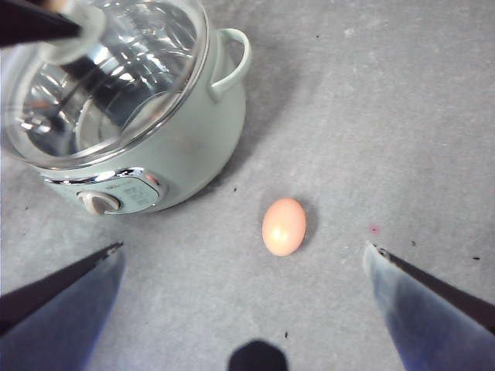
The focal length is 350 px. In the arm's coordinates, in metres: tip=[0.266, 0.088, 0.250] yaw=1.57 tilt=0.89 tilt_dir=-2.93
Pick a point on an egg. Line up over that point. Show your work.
Egg: pixel (284, 220)
Where the gripper would land: (314, 333)
Offset right in the picture ≈ -0.018 m
Offset up in the picture ≈ 0.097 m
Picture right, in the arm's axes = (cos(yaw), sin(yaw)) = (cos(1.57), sin(1.57)) = (0.001, 1.000)
Picture up, in the arm's axes = (-sin(yaw), cos(yaw)) = (-1.000, 0.001)
Move = offset right · picture right + offset up · picture up = -0.018 · (0.001, 1.000) + 0.097 · (-1.000, 0.001) = (-0.097, -0.018) m
Target = tip + move = (0.266, 0.088) + (-0.097, -0.018) = (0.169, 0.070) m
Length of the move = √((-0.097)² + (-0.018)²) = 0.099 m
Lined up to begin with (within 0.02 m)? 0.099 ≥ 0.02, so no
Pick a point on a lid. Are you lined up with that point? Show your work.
Lid: pixel (83, 97)
Where the gripper would land: (314, 333)
Offset right in the picture ≈ -0.248 m
Offset up in the picture ≈ 0.258 m
Picture right, in the arm's axes = (cos(yaw), sin(yaw)) = (cos(1.57), sin(1.57)) = (0.001, 1.000)
Picture up, in the arm's axes = (-sin(yaw), cos(yaw)) = (-1.000, 0.001)
Move = offset right · picture right + offset up · picture up = -0.248 · (0.001, 1.000) + 0.258 · (-1.000, 0.001) = (-0.258, -0.248) m
Target = tip + move = (0.266, 0.088) + (-0.258, -0.248) = (0.008, -0.160) m
Length of the move = √((-0.258)² + (-0.248)²) = 0.358 m
Lined up (within 0.02 m)? 0.358 ≥ 0.02, so no
